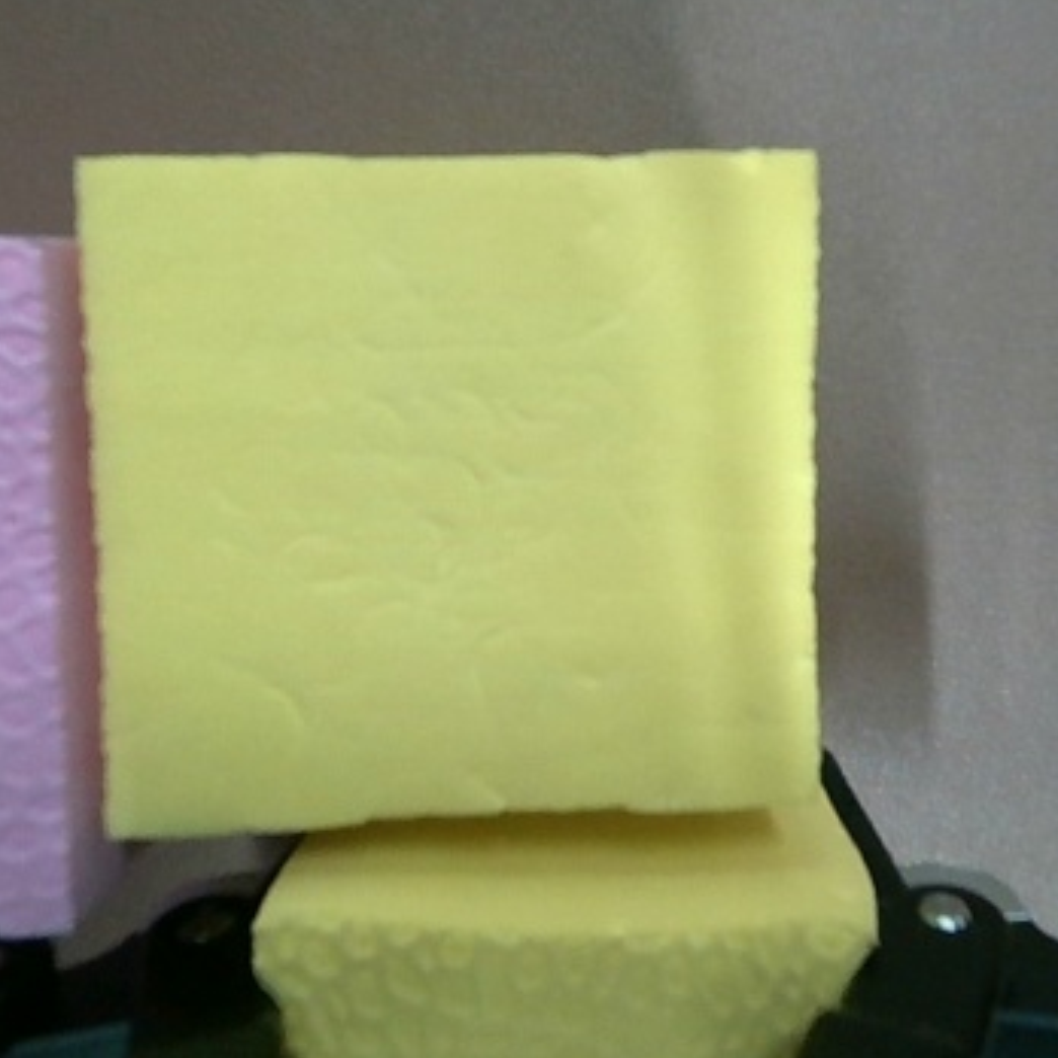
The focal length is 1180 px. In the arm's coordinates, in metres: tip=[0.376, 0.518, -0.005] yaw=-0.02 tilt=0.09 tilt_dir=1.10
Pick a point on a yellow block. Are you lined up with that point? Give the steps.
Yellow block: at (597, 953)
Spot straight below the gripper: (598, 794)
Gap right in the picture ≈ 0.001 m
Gap up in the picture ≈ 0.012 m (measured parallel to the ground, though from here the point appears below the landing spot)
Picture right, in the arm's axes = (cos(yaw), sin(yaw)) = (cos(-0.02), sin(-0.02)) = (1.000, -0.020)
Picture up, in the arm's axes = (-sin(yaw), cos(yaw)) = (0.020, 1.000)
Move = gap right × picture right + gap up × picture up = 0.001 × (1.000, -0.020) + 0.012 × (0.020, 1.000) = (0.001, 0.012) m
New position = tip + move = (0.376, 0.518) + (0.001, 0.012) = (0.377, 0.530) m
Length of the move = √(0.001² + 0.012²) = 0.012 m
Lined up (within 0.02 m)? 0.012 < 0.02, so yes
